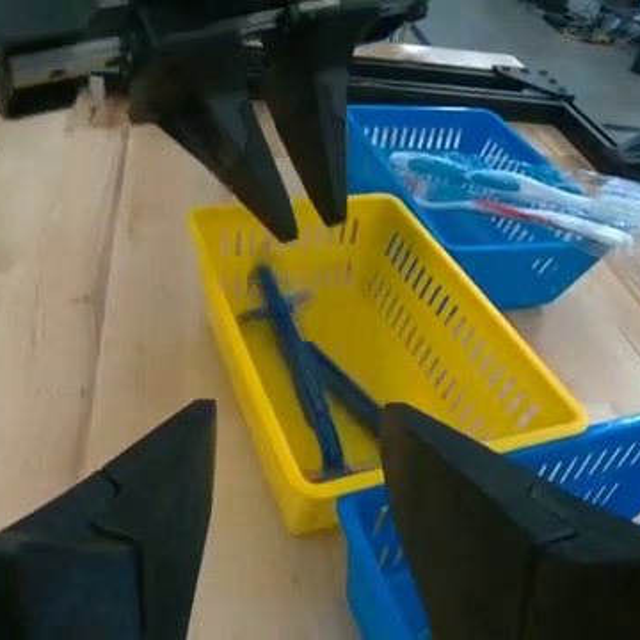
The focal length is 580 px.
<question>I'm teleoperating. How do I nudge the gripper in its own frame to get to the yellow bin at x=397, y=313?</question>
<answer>The TCP reaches the yellow bin at x=397, y=313 after a tool-frame translation of 6.0 cm to the right, 4.3 cm down and 17.9 cm forward.</answer>
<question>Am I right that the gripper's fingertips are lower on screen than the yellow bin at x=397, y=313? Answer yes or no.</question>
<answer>Yes.</answer>
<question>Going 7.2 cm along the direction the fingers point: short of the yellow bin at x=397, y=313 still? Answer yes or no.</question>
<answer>Yes</answer>
